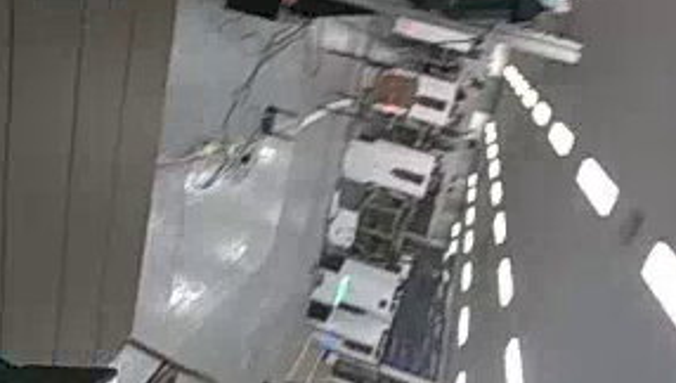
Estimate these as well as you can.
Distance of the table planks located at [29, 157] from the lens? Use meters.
0.54 metres
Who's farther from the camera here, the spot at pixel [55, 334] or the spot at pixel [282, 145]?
the spot at pixel [282, 145]
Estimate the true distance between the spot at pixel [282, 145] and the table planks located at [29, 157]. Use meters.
3.14 metres
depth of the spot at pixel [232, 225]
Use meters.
3.28 metres
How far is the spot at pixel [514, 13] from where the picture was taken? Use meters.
1.91 metres
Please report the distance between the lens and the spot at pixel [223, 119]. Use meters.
2.77 metres
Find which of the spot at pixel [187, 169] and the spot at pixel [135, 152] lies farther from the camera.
the spot at pixel [187, 169]
